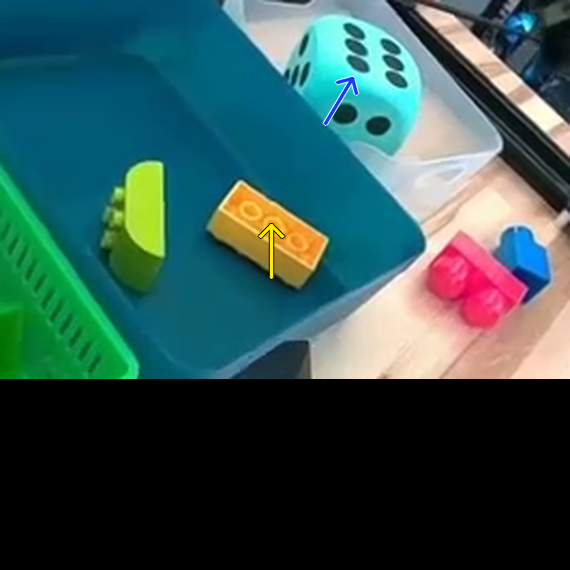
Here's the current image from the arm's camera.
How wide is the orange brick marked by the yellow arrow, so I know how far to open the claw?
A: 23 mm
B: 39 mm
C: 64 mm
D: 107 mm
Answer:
B
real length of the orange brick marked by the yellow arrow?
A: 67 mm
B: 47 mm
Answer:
A
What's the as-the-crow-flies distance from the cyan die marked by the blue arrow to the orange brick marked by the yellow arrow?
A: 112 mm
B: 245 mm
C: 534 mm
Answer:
A
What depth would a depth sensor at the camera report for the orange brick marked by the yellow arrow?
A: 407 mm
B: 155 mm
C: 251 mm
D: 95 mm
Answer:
A
